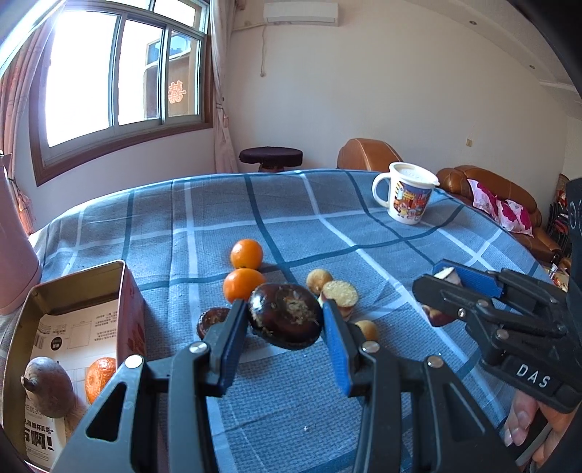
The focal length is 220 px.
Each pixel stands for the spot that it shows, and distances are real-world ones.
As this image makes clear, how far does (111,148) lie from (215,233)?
1208 millimetres

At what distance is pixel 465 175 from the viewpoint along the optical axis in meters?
1.758

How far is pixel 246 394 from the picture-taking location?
132 millimetres

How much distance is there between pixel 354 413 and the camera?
0.119 metres

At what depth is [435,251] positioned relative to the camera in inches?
11.94

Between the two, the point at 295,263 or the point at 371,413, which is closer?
the point at 371,413

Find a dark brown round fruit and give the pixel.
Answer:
[287,313]

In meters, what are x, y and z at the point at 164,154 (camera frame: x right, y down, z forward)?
(-0.912, -0.717, 1.400)

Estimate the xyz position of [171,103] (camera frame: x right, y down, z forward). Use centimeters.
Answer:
(-98.0, -126.4, 143.9)

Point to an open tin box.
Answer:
(78, 280)

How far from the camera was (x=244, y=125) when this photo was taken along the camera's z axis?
2193 mm

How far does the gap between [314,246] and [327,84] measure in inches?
92.38

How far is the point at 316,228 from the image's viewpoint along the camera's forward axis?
34.3 centimetres

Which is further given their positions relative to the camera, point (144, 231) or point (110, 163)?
point (110, 163)

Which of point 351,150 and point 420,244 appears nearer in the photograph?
point 420,244

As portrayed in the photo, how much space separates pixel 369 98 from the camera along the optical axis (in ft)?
5.989

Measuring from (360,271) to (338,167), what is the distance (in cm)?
198.2

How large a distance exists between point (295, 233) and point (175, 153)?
169.3cm

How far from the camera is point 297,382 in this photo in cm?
14.2
